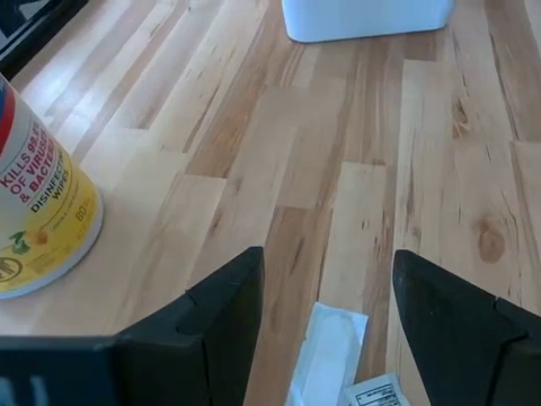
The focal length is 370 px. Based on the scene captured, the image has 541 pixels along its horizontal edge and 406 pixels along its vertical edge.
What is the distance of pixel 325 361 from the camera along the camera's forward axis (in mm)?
209

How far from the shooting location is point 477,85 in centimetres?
32.6

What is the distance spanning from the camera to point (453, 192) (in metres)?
0.262

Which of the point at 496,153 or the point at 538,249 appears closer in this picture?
the point at 538,249

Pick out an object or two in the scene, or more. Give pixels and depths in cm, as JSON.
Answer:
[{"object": "white packet", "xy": [327, 345], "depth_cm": 21.4}]

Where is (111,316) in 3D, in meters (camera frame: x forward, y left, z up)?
(0.245, 0.103, -0.074)

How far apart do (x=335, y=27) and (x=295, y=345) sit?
319 millimetres

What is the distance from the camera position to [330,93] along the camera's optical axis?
34.4 cm

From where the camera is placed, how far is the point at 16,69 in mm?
420

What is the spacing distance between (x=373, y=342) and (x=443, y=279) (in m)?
0.145

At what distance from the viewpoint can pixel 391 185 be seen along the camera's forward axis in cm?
27.3

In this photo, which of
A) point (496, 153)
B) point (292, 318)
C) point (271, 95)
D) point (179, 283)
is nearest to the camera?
point (292, 318)

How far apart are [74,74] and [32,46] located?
76mm

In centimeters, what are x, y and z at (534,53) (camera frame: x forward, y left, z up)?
(34.1, -26.4, 15.0)

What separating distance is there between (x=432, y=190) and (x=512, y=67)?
0.591 feet

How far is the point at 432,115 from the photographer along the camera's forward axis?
0.311 meters

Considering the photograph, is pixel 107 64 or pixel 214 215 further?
pixel 107 64

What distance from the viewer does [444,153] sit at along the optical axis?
285mm
